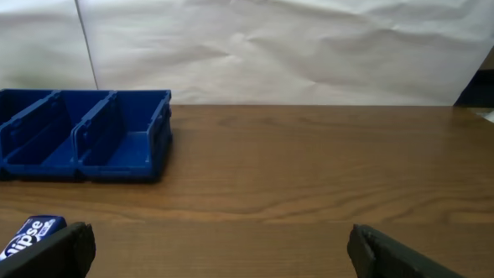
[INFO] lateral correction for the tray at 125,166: left
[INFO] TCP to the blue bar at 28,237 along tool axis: 8.3 cm
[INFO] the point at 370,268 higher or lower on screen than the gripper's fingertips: lower
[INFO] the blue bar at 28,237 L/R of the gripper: left
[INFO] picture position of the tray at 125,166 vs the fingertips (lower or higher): higher
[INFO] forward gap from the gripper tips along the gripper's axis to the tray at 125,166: 21.4 cm
